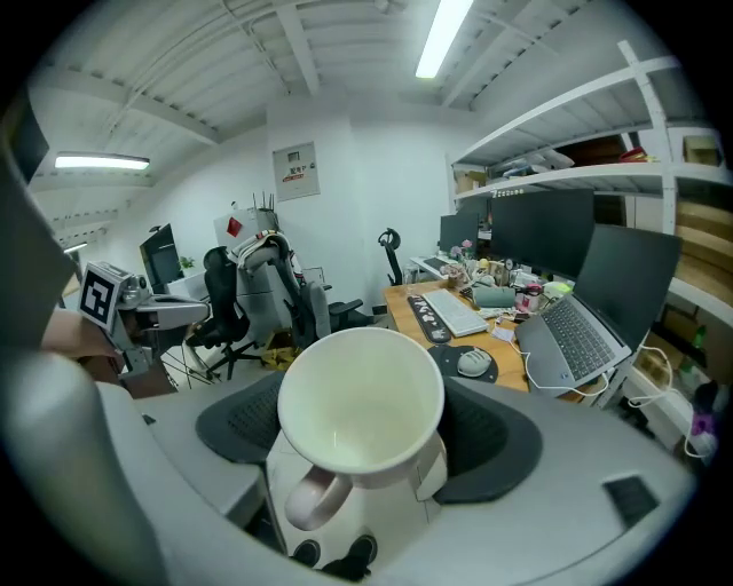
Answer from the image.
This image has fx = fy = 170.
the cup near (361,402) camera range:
0.09 metres.
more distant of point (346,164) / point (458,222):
Point (346,164).
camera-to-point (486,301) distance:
0.68 metres.
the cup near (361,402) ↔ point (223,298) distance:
1.60 metres.
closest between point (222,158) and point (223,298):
Point (223,298).
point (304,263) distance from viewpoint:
1.90 metres.
